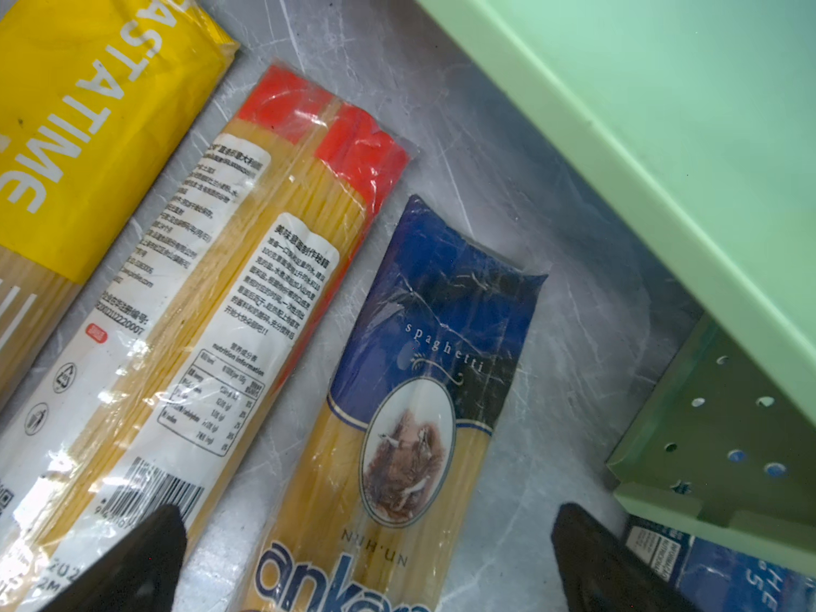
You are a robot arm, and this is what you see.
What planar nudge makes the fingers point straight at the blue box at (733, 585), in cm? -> 15.2 cm right and 7.6 cm down.
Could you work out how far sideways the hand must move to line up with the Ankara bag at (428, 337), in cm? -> 2.6 cm right.
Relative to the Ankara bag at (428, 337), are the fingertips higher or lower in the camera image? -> Lower.
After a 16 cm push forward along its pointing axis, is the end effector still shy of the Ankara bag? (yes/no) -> No.
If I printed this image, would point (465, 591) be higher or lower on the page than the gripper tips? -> Lower.
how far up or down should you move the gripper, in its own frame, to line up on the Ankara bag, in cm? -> 0.7 cm up.
